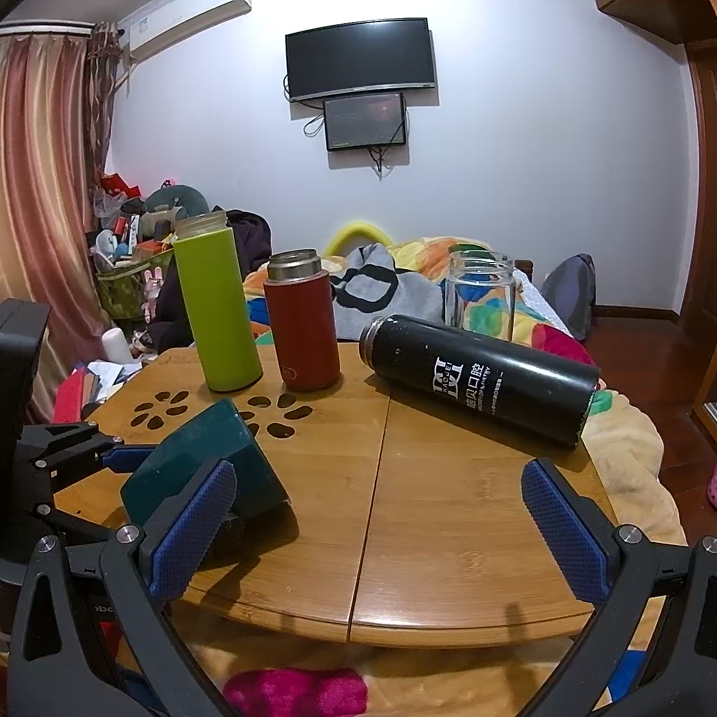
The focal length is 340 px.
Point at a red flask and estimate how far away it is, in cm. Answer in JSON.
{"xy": [295, 287], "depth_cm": 27.7}
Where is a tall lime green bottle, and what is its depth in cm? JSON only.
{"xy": [207, 257], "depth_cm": 27.4}
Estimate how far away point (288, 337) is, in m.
0.30
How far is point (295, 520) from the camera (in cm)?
19.1
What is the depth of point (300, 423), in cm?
28.1
